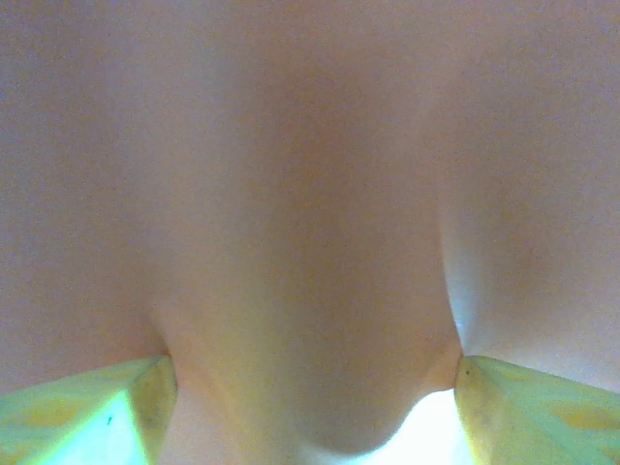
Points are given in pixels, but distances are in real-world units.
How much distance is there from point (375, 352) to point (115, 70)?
0.255 feet

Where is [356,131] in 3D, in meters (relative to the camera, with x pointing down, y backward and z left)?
(-0.018, -0.069, -0.008)

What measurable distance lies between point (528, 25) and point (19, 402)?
110 millimetres

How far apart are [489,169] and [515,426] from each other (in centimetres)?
4.7

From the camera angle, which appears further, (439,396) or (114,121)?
(439,396)

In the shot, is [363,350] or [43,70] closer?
[43,70]

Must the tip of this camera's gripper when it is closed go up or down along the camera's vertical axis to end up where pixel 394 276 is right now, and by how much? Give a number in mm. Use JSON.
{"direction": "up", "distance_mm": 20}

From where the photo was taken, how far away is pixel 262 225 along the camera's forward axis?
0.08m

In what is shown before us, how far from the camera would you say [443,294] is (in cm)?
8.2

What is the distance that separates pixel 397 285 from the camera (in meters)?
0.08

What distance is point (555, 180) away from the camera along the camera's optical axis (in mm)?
72

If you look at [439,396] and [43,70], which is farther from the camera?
[439,396]

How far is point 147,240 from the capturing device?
78mm

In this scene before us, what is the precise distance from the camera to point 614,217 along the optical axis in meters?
0.07

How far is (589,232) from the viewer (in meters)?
0.08

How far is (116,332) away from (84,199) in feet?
0.11

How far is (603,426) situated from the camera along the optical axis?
6.1cm

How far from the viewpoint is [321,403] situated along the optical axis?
0.313 ft

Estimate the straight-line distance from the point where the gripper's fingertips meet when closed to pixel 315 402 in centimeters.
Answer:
1.3

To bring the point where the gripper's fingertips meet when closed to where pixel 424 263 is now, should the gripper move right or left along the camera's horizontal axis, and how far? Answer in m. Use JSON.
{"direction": "right", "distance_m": 0.023}

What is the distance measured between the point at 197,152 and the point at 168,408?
0.198 ft

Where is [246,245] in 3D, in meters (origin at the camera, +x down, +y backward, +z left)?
(0.003, -0.078, 0.013)

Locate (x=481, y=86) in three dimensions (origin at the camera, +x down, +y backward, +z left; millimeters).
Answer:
(-25, -66, -30)

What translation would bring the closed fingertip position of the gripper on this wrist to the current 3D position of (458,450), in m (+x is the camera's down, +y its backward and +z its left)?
(0.030, -0.008, -0.040)
